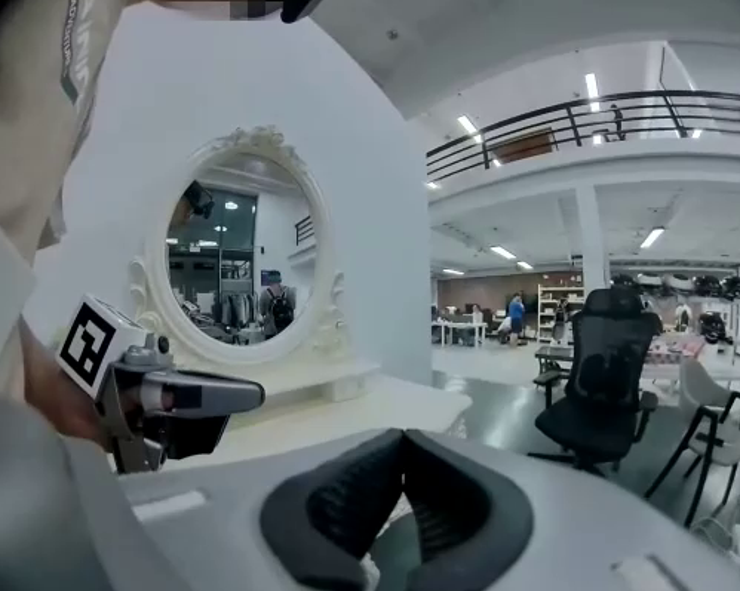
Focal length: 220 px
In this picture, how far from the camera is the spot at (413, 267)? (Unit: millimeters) 1190 millimeters.
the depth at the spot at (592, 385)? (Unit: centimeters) Looks like 96.6 centimeters.
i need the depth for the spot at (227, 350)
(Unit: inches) The camera is 23.7 inches from the spot at (227, 350).
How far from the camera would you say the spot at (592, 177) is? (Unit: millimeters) Maybe 1692 millimeters.
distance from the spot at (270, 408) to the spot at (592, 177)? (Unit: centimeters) It comes to 348.6 centimeters.
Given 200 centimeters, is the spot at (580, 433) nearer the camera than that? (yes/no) Yes
